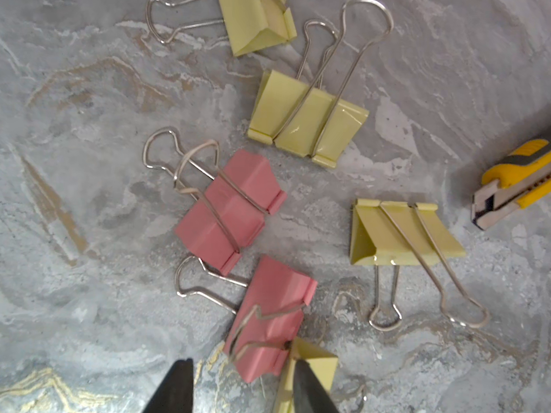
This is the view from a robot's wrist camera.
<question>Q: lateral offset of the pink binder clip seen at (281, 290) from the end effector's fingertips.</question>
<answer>I need to move sideways to line up with the pink binder clip seen at (281, 290), and the move is 1.7 cm to the right.</answer>
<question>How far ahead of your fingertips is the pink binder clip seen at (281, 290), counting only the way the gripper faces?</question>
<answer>Projected onto the approach axis, the distance from the fingertips to the pink binder clip seen at (281, 290) comes to 4.6 cm.</answer>
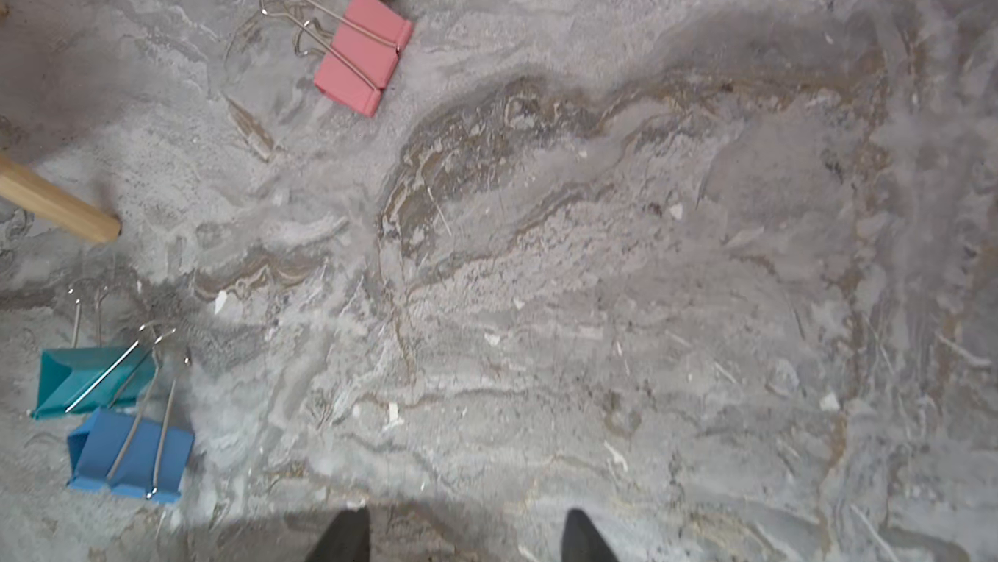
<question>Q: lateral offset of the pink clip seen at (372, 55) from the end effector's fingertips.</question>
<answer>I need to move sideways to line up with the pink clip seen at (372, 55), and the move is 4.9 cm to the left.</answer>
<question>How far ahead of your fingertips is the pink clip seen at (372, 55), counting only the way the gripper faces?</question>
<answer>Projected onto the approach axis, the distance from the fingertips to the pink clip seen at (372, 55) comes to 20.3 cm.</answer>
